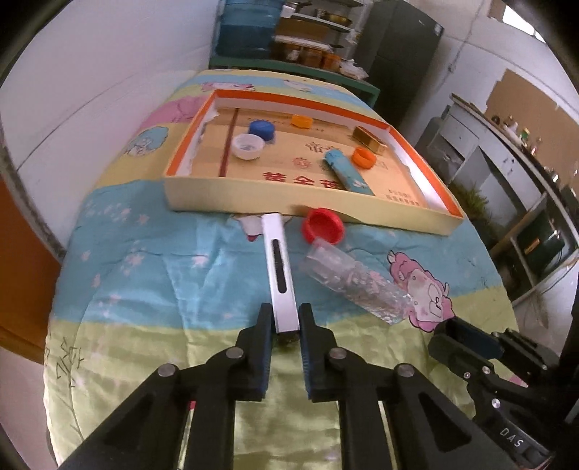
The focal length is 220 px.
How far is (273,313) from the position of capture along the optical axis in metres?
0.108

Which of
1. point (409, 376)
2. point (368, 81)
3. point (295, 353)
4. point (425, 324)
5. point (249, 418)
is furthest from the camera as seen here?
point (368, 81)

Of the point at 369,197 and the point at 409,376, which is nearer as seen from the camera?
the point at 409,376

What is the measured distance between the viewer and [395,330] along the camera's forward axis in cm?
13.6

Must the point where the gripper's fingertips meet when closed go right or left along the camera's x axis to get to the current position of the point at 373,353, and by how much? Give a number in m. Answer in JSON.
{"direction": "right", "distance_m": 0.056}

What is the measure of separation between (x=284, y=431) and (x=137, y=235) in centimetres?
15.5

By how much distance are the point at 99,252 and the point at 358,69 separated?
1204 millimetres

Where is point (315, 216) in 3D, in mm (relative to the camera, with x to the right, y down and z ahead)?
(21, -27, 162)

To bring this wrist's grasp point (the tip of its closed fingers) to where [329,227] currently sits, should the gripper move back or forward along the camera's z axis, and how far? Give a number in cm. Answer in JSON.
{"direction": "forward", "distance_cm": 3.5}

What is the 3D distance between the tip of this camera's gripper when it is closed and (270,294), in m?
0.014

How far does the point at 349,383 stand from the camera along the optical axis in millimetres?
61

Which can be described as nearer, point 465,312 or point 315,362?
point 315,362

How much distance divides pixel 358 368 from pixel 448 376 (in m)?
0.129

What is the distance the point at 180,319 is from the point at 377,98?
2283 millimetres

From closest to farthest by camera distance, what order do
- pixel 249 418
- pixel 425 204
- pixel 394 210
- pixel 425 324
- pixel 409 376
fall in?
1. pixel 409 376
2. pixel 249 418
3. pixel 425 324
4. pixel 394 210
5. pixel 425 204

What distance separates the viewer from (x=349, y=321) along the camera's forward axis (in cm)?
13.4

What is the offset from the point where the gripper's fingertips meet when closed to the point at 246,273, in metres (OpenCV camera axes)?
(-0.024, -0.022, 0.005)

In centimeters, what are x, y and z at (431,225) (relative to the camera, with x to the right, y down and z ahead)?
(15.1, -2.8, 19.5)

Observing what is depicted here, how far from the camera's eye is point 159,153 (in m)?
0.187

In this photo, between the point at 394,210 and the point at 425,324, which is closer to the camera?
the point at 425,324

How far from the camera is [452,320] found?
0.127m

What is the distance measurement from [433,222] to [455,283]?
0.068 metres

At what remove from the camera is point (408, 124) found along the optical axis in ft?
5.944

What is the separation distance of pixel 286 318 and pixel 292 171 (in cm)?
14.9

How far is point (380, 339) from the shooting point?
0.428 ft

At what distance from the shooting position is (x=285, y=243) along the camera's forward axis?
0.130m

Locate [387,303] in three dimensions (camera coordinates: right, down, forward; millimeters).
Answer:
(65, 33, 129)
